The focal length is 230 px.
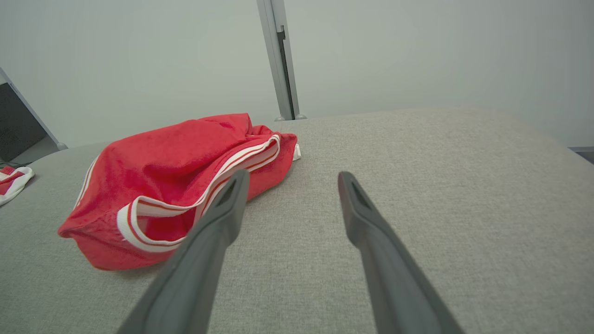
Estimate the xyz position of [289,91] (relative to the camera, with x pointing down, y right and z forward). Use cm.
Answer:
(-22.5, -2.0, 70.4)

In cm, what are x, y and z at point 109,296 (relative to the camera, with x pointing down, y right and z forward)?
(12.0, -16.8, 19.6)

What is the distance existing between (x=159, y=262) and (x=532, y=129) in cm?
50.1

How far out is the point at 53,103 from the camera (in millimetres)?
805

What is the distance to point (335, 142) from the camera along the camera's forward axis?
1.114ft

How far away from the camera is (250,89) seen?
0.700m

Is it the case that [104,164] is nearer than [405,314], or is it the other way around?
[405,314]

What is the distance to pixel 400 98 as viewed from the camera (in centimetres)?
66.8

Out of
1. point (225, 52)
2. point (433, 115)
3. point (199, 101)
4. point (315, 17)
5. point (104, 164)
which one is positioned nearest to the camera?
point (104, 164)

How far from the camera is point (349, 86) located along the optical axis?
26.14 inches

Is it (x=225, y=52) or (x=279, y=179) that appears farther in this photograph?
(x=225, y=52)

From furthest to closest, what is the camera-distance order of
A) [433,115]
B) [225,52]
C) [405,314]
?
[225,52]
[433,115]
[405,314]

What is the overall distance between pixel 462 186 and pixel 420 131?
0.125 metres

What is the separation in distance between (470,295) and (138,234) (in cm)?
25.1

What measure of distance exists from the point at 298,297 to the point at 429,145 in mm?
254

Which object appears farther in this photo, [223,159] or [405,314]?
[223,159]

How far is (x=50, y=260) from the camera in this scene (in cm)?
23.7

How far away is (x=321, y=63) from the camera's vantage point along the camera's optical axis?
0.636 metres

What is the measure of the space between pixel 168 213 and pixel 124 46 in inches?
28.92

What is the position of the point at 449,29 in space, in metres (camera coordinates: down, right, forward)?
(-0.335, 0.384, 0.552)

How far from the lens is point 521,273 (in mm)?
163

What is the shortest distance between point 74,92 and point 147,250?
3.097ft

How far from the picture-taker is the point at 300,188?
0.265 m
